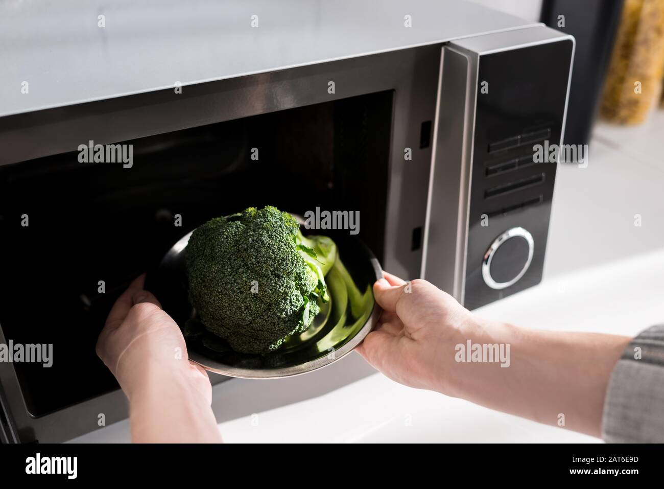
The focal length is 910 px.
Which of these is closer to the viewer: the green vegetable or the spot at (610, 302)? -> the green vegetable
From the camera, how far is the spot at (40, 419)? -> approx. 32.5 in
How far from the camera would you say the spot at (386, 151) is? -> approx. 34.9 in
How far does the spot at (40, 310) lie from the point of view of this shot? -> approx. 36.8 in
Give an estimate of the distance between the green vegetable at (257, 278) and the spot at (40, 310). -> approx. 10.2 in
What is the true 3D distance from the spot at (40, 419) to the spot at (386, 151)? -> approx. 16.1 in
